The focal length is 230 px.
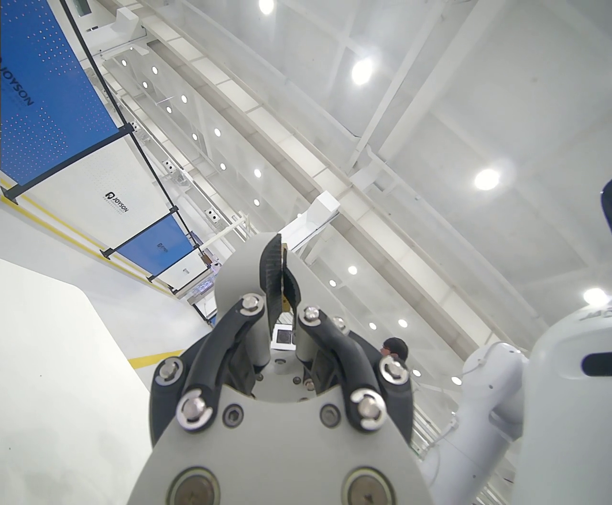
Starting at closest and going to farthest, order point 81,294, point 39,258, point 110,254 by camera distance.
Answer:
point 81,294 < point 39,258 < point 110,254

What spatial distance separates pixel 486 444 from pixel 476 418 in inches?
1.41

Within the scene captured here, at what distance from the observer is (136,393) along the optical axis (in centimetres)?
45.4

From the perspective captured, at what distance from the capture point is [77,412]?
0.30 metres

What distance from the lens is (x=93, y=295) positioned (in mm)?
1955

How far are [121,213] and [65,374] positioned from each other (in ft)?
9.90

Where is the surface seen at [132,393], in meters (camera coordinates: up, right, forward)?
(-0.283, -0.321, 0.445)

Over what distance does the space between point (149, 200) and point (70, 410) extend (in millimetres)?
3128

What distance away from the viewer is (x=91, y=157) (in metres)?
1.97

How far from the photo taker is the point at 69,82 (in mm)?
1443

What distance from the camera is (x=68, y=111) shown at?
1572mm

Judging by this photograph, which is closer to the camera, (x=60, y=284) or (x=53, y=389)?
(x=53, y=389)

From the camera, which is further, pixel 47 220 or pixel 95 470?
pixel 47 220

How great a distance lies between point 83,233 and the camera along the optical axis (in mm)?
2545

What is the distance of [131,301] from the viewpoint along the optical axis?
2.70 meters

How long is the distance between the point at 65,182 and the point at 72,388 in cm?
254.0

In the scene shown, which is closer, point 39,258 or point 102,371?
point 102,371

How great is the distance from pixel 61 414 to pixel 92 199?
9.238 ft

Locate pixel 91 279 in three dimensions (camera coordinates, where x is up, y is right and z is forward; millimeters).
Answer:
(-234, -1911, 2112)

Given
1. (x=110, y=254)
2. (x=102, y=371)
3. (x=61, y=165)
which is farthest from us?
(x=110, y=254)

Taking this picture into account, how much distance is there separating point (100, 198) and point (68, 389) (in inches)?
109.83

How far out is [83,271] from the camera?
207.7 cm

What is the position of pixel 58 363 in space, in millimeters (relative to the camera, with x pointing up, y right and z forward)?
(-171, -364, 330)
